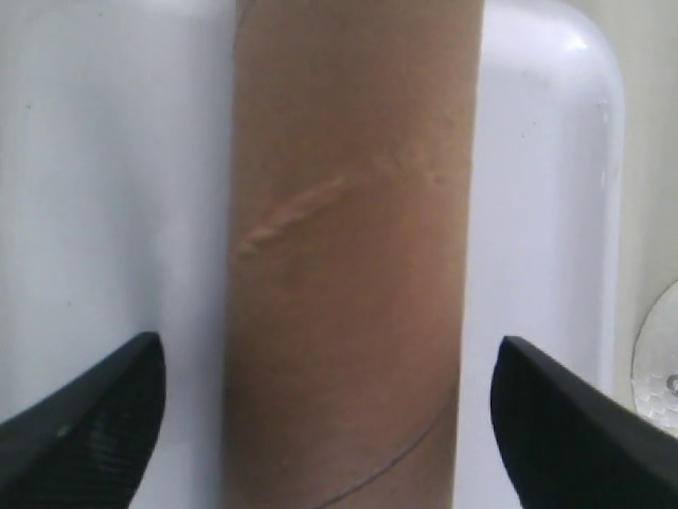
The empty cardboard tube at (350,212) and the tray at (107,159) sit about 6.3 centimetres from each other.
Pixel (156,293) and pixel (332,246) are 5.4 centimetres apart.
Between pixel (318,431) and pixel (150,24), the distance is 9.6 centimetres.
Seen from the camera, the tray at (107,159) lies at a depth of 11.9 centimetres.
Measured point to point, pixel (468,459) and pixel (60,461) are 12.5 centimetres apart.
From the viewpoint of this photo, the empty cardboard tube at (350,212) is 9.0 centimetres away.
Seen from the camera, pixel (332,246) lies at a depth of 9.1 centimetres.
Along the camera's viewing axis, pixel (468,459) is 16.2 centimetres out.
